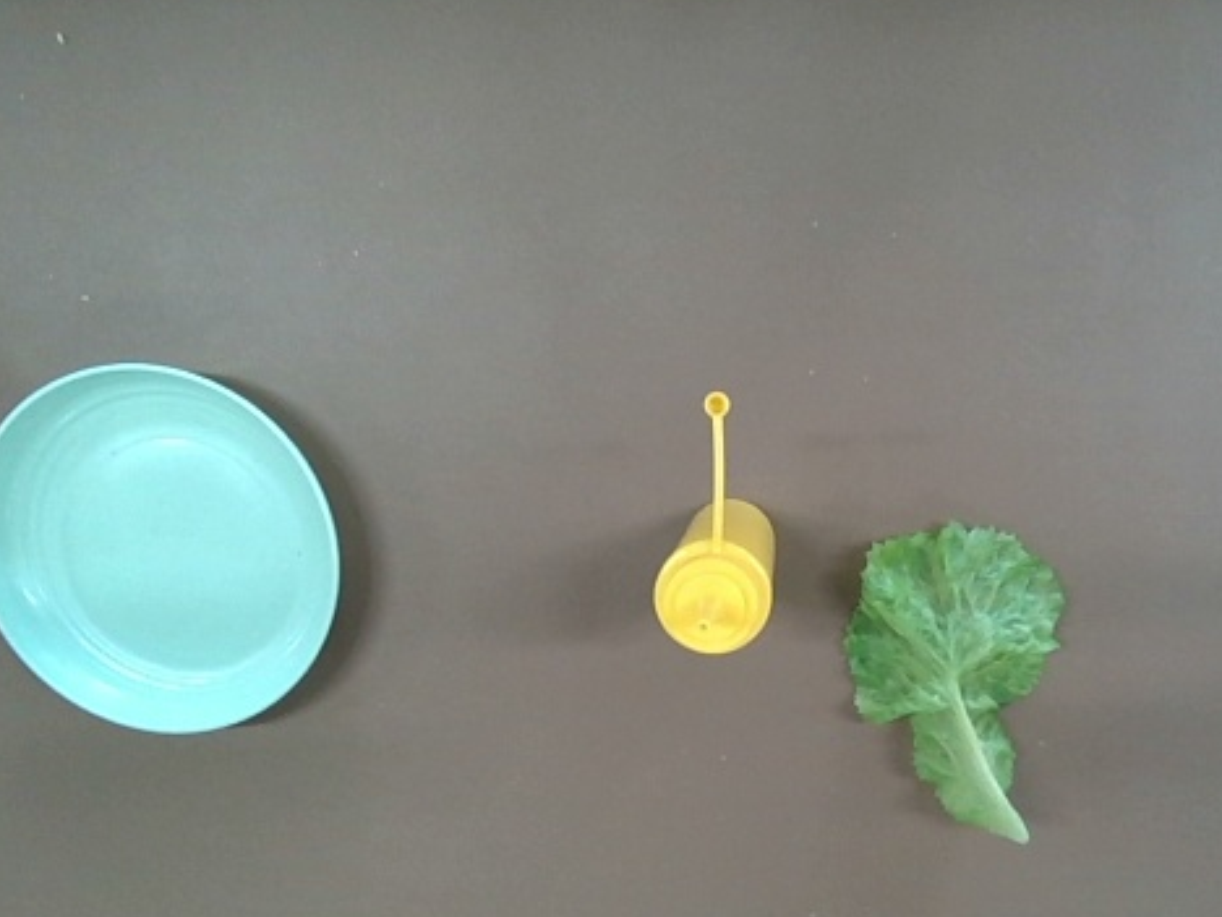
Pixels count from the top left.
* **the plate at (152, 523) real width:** 0.200m
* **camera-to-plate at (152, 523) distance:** 0.548m
